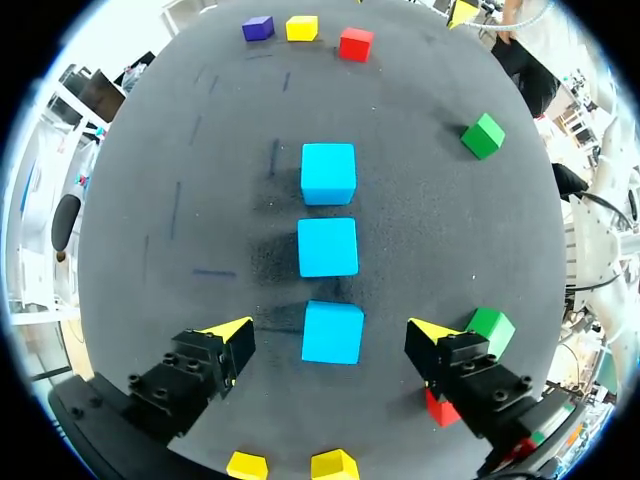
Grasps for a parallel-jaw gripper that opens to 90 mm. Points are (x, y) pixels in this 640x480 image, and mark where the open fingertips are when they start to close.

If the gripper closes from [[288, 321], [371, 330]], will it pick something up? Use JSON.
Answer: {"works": true}

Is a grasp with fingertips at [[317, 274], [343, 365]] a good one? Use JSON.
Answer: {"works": false, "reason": "blocked"}

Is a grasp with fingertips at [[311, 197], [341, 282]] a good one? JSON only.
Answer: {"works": false, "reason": "blocked"}

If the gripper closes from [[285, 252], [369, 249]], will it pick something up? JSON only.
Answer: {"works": true}

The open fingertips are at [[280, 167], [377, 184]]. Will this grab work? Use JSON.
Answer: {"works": true}

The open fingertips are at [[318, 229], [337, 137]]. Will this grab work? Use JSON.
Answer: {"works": false, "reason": "blocked"}

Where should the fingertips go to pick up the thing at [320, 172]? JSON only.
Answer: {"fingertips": [[288, 182], [367, 182]]}

